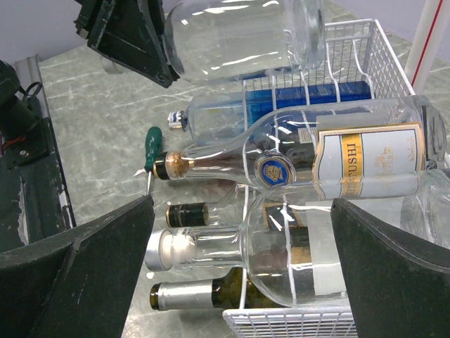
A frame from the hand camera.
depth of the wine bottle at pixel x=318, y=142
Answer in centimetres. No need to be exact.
25
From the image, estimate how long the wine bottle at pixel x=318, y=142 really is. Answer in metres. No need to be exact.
0.26
